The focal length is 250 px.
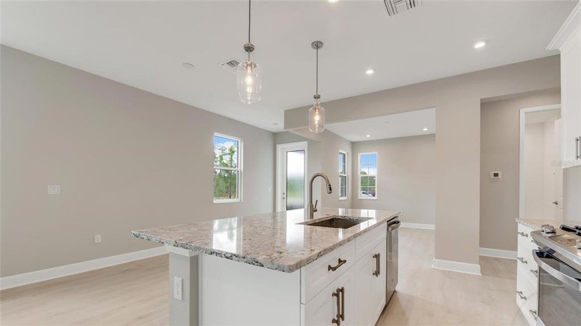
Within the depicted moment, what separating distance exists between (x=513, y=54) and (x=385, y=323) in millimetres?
3196

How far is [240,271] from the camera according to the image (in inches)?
47.6

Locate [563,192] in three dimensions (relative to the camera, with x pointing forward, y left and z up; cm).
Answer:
(293, -324, -35)

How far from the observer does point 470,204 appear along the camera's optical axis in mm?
3207

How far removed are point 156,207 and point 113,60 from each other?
2252 millimetres

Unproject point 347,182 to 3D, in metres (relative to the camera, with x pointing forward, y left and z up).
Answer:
(7.65, -1.77, -0.62)

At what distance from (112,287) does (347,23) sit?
3.71 metres

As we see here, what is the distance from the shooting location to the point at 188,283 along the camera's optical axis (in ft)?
4.41

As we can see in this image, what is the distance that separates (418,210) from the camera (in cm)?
684

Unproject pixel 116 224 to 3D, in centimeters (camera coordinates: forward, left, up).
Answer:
(355, 251, -88)

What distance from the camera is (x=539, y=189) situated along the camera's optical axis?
4371 millimetres

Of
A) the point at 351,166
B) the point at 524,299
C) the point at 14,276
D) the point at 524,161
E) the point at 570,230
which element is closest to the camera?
the point at 570,230

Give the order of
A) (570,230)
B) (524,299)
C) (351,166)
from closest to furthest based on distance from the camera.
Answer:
(570,230), (524,299), (351,166)

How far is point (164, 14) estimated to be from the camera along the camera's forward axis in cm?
217

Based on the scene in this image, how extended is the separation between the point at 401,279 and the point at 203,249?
112 inches

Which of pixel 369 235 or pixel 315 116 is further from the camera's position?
pixel 315 116

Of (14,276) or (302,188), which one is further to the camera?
(302,188)

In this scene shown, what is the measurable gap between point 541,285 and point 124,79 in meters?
4.86

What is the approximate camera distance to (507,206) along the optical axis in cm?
387

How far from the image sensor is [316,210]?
2.35 meters

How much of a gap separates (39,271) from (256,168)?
4071mm

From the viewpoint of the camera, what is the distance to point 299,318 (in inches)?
40.2

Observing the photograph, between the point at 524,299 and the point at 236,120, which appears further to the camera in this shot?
the point at 236,120
